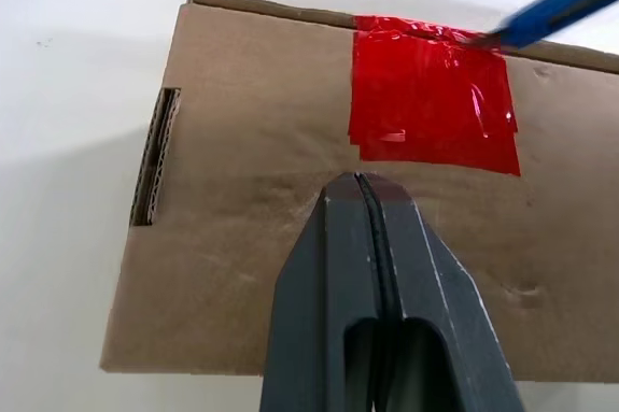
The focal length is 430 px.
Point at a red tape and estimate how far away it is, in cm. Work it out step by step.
Position in the image: (432, 94)
Edges: (352, 86), (512, 102)
Size in pixels = √((512 - 352)² + (102 - 86)²) = 161 px
Actual size ≈ 4.8 cm
Depth = focal length · actual size / size in pixels = 430 · 4.8 / 161 = 12.8 cm
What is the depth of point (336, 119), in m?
0.11
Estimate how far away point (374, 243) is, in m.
0.07
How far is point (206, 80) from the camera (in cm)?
11.1
